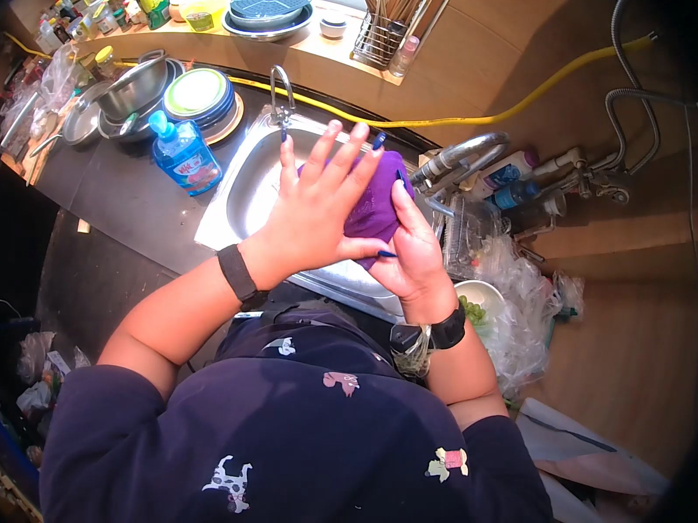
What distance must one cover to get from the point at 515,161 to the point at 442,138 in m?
0.21

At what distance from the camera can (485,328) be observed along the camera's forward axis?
0.64m

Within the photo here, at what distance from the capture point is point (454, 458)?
164mm

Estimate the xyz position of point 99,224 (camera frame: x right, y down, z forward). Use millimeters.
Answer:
(-692, -110, 502)

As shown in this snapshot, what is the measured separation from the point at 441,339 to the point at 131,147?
0.91 meters

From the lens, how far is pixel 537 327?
0.62 meters

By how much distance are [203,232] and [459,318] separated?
23.09 inches

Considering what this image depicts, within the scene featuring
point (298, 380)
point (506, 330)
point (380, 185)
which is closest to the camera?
point (298, 380)

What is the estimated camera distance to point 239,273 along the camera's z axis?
9.38 inches

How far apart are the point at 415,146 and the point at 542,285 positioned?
529 mm

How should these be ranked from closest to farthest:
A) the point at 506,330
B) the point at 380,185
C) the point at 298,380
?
the point at 298,380 → the point at 380,185 → the point at 506,330

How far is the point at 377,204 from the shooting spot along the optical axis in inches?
9.90

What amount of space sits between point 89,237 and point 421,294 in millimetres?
1932

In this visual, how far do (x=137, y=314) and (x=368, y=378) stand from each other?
9.86 inches

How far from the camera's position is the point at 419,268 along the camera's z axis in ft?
0.83

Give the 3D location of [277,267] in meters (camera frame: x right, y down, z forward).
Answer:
(-0.069, 0.006, 0.253)

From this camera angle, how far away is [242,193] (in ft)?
2.09

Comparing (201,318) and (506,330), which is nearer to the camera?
(201,318)

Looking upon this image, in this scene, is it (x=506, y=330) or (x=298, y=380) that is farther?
(x=506, y=330)

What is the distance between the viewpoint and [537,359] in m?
0.55

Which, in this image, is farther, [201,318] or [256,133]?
[256,133]

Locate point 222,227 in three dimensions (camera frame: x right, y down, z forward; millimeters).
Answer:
(-307, -84, 600)

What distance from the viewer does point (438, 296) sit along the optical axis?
0.27 metres
